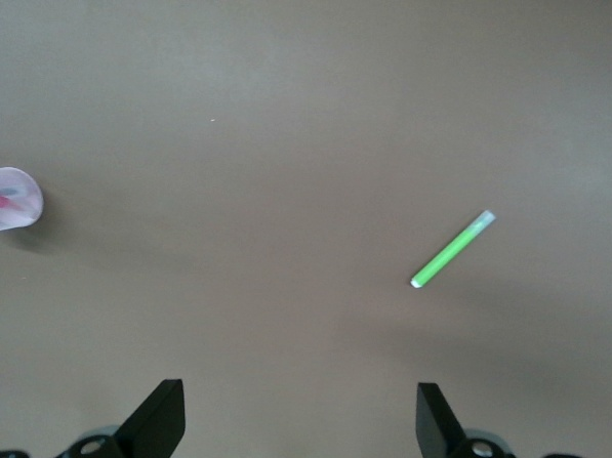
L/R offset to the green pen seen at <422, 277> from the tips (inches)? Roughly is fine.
Right 5 in
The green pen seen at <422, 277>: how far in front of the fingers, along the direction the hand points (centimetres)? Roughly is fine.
35 cm
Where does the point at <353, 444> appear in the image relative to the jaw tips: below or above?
Below
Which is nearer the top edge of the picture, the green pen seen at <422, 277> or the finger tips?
The green pen seen at <422, 277>
